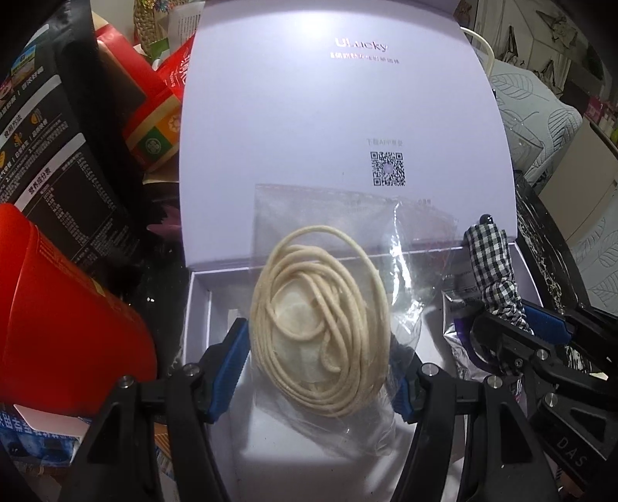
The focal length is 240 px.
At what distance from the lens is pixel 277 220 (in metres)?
0.113

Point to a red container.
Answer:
(58, 317)

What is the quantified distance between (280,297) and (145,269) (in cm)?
15.5

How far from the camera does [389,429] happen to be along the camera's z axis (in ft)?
0.339

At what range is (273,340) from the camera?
0.102 m

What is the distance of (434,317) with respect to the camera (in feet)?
0.505

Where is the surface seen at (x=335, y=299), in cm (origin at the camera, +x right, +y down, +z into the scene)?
(1.1, 1.5, 9.2)

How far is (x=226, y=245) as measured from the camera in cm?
11.5

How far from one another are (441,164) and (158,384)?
0.568 ft

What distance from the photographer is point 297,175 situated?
111mm

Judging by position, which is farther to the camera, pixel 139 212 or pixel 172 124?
pixel 139 212

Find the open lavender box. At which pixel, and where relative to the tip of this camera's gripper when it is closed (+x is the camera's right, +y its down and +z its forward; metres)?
[201,294], offset (-0.059, -0.016, -0.010)

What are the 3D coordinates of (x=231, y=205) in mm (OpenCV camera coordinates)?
(-38, -28, 112)

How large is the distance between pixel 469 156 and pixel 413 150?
1.72 inches

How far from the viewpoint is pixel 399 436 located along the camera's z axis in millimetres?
110

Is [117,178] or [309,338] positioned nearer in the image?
[309,338]

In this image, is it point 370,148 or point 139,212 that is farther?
point 139,212

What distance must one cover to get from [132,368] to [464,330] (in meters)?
0.213

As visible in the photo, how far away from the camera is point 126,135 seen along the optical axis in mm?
105
